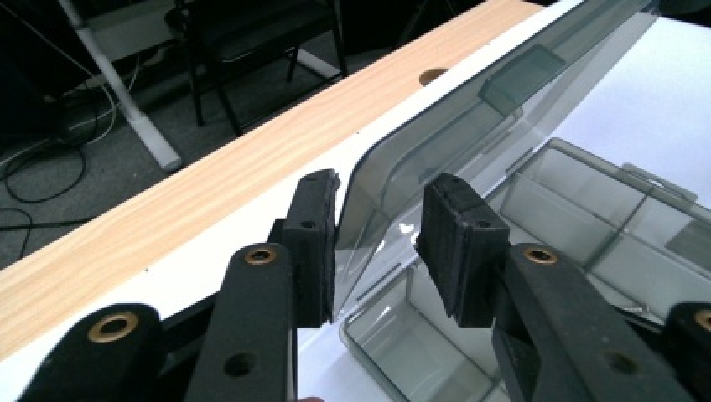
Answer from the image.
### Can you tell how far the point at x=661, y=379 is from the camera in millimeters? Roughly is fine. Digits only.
45

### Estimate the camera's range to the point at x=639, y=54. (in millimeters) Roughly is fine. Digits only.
380

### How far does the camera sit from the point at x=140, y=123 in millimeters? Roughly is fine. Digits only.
1405

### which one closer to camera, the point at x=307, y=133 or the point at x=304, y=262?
point at x=304, y=262

